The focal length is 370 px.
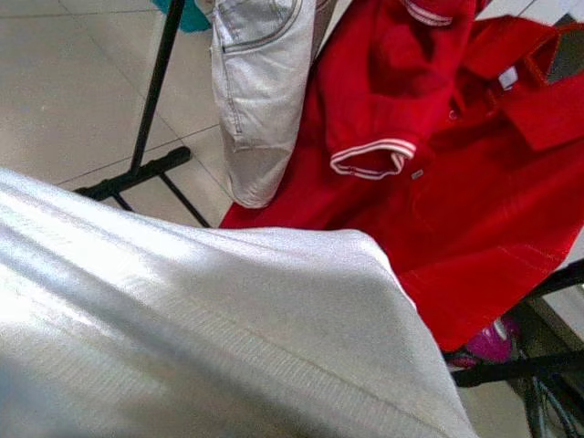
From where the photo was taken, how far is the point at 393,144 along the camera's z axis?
0.34 m

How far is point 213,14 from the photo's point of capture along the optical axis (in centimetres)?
40.1

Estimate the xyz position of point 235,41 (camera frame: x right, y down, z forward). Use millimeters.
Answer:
(-62, -189, 398)

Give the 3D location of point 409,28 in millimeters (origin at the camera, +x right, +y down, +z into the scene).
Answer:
(120, -191, 375)

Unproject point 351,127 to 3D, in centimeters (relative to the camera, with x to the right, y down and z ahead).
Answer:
(6.2, -9.1, 38.1)

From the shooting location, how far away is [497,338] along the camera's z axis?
3.755 feet

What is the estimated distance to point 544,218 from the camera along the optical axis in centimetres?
34.2

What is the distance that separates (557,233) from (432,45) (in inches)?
8.40

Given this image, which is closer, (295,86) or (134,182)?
(295,86)

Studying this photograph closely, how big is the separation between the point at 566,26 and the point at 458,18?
126 millimetres

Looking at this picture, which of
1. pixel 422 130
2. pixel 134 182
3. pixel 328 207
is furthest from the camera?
pixel 134 182

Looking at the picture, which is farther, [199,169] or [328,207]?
[199,169]

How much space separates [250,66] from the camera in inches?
15.98

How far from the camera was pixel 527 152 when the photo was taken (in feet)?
1.20

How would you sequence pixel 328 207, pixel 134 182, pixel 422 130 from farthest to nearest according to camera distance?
1. pixel 134 182
2. pixel 328 207
3. pixel 422 130

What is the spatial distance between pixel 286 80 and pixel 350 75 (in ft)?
0.24

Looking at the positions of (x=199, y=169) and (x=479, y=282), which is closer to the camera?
(x=479, y=282)

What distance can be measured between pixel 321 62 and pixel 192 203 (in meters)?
0.70

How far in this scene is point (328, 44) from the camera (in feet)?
1.48

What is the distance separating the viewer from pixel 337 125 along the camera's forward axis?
0.39 meters

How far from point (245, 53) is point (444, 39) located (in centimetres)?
20.5

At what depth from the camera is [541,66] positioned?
1.278ft

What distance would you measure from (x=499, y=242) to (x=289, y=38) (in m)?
0.30
